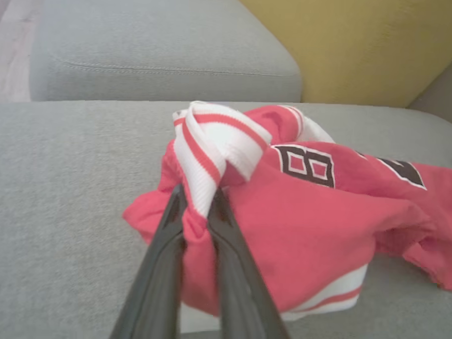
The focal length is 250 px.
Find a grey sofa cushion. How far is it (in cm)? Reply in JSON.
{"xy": [149, 39], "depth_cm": 43.5}
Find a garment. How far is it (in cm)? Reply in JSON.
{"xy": [333, 204], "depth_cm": 11.3}
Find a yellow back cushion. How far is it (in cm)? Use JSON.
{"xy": [373, 33], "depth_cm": 46.2}
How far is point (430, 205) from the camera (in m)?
0.184
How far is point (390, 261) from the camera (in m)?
0.209
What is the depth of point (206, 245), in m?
0.076
